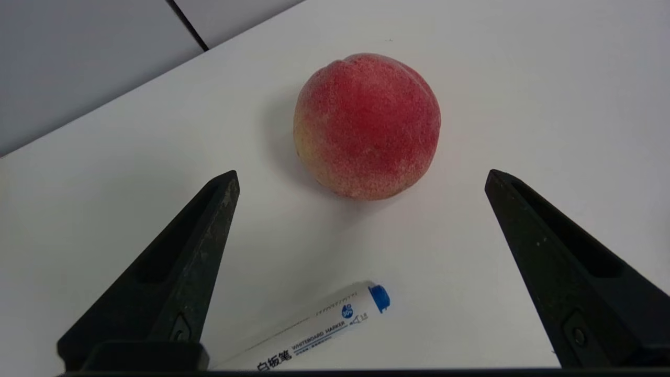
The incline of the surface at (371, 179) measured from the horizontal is 58°.
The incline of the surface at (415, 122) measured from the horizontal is 42°.
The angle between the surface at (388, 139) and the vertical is 54°.
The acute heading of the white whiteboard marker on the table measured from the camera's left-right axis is 30°.
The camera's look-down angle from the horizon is 79°.
